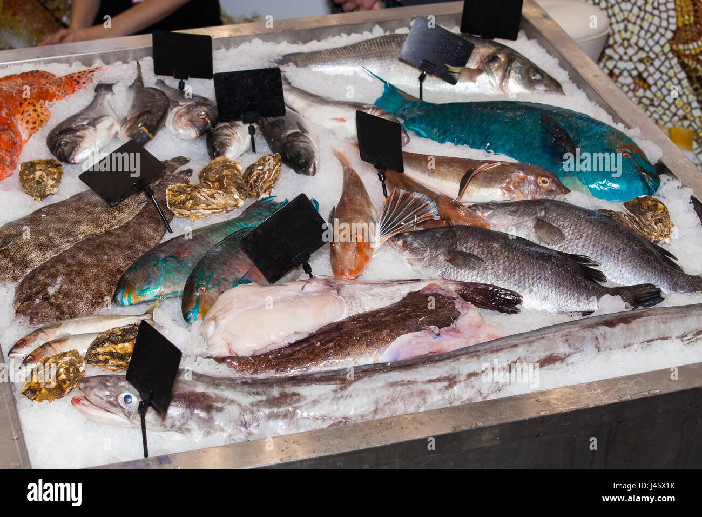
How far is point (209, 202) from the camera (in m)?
2.47
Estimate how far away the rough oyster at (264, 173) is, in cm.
258.8
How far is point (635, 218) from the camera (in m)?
2.41
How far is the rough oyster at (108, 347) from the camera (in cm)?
191.8
